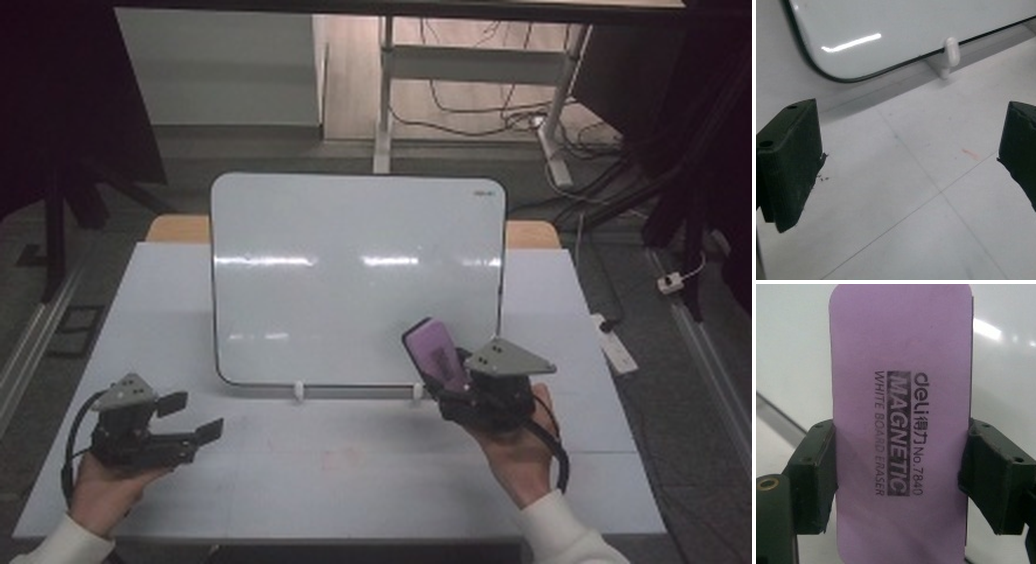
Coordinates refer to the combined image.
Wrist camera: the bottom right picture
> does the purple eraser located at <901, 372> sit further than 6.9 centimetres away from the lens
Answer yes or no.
yes
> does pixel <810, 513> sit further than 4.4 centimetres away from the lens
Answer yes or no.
yes
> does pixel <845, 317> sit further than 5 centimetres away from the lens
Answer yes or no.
yes
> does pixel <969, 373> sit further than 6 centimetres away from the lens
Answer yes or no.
yes
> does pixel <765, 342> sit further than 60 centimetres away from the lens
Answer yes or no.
no
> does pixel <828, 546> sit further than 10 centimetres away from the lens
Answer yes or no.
yes
